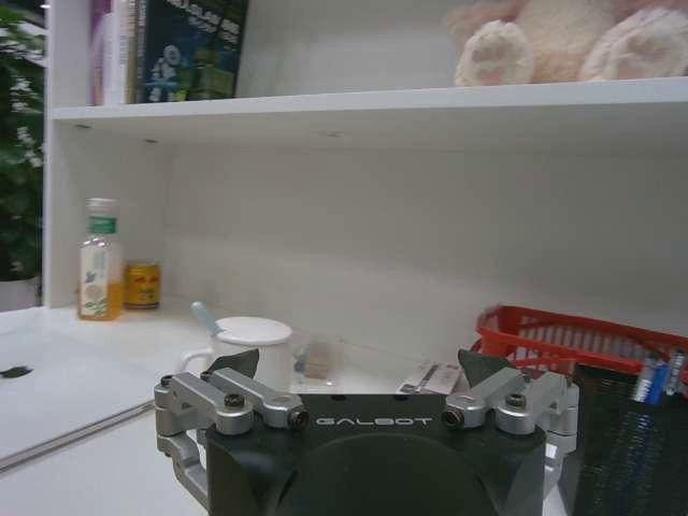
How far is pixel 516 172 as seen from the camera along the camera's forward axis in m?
0.579

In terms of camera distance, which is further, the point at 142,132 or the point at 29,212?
the point at 29,212

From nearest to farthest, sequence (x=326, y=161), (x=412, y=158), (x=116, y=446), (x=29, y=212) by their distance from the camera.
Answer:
1. (x=116, y=446)
2. (x=412, y=158)
3. (x=326, y=161)
4. (x=29, y=212)

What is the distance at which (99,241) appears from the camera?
693mm

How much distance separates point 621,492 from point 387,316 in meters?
0.407

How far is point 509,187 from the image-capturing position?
0.585 m

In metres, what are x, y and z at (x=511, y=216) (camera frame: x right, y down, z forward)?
(0.239, -0.062, 0.585)

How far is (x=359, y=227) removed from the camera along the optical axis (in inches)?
27.58

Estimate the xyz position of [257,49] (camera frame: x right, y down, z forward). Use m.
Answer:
(-0.153, -0.394, 0.783)

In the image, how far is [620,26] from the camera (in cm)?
33.7

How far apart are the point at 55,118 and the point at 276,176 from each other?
37.8 centimetres

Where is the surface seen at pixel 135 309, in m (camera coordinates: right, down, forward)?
(-0.375, 0.089, 0.776)

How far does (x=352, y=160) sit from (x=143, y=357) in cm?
43.4

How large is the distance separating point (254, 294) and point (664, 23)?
69.5 centimetres

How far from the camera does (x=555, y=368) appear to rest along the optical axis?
40.3cm

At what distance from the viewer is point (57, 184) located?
28.47 inches

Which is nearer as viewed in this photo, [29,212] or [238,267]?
[238,267]

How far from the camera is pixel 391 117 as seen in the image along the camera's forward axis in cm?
45.1

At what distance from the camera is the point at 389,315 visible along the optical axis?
68.6 centimetres

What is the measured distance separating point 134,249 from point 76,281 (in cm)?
13.0

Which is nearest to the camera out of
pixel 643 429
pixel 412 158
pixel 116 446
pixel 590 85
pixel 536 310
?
pixel 643 429

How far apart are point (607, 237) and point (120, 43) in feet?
2.575

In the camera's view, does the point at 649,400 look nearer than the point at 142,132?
Yes
